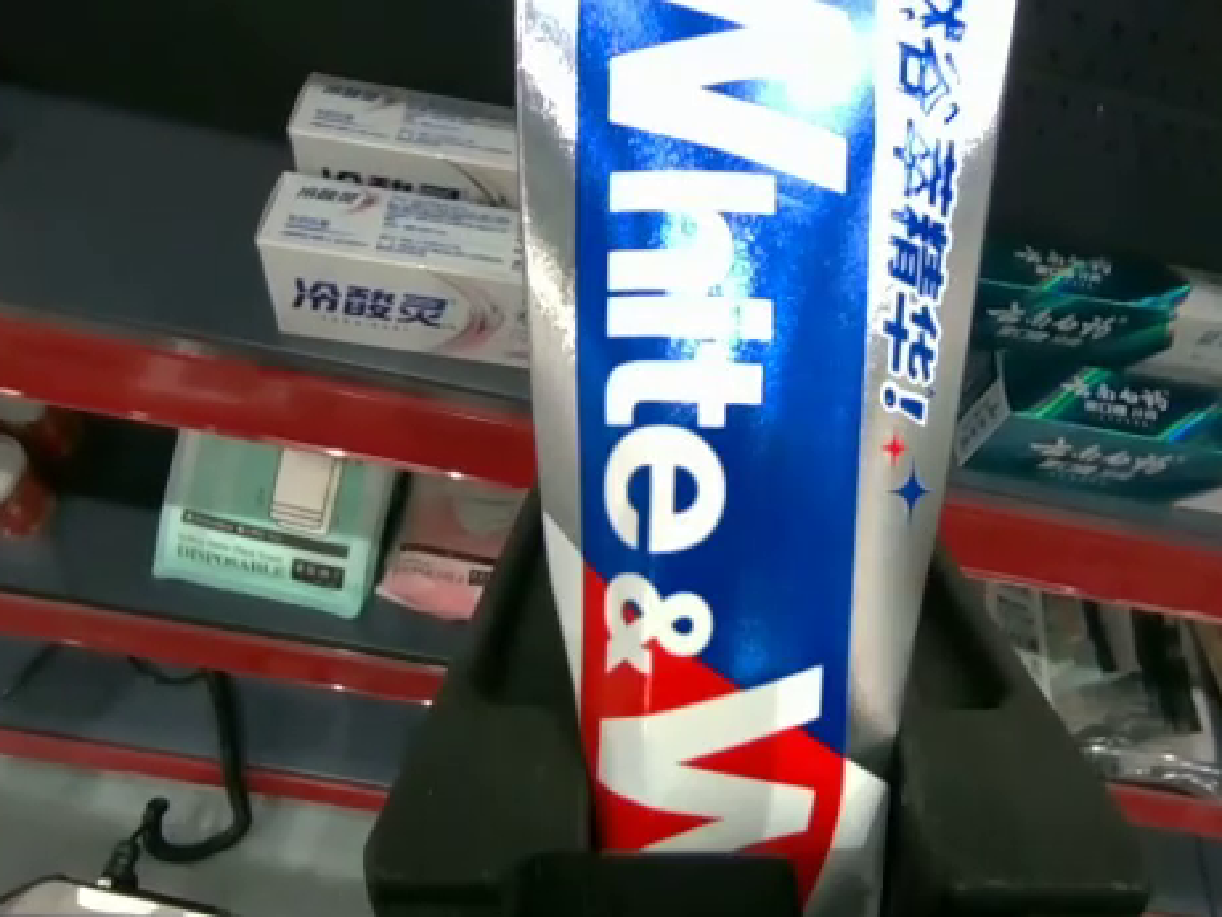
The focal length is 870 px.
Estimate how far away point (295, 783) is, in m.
1.068
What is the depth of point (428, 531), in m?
0.776
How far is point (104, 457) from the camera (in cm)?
78.8
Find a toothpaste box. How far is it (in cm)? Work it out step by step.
Position in the image: (388, 263)
Edges: (385, 345), (409, 193)
Size in the image = √((409 − 385)² + (345 − 193)²) = 154 px
Actual size ≈ 6.7 cm
Depth = focal length × actual size / size in the image = 870 × 6.7 / 154 = 37.9 cm
